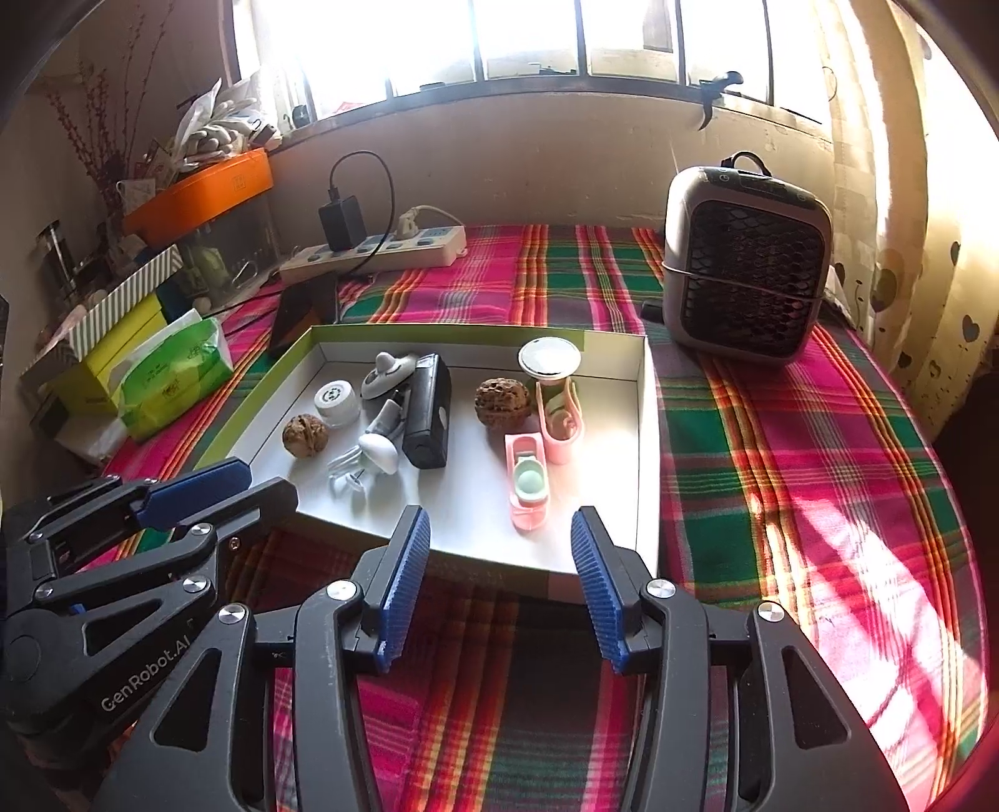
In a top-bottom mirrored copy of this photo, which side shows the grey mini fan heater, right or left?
right
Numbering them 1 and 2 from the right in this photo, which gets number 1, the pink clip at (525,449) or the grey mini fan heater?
the grey mini fan heater
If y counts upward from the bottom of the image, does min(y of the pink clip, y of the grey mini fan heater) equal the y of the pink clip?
yes
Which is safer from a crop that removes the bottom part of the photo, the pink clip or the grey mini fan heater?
the grey mini fan heater
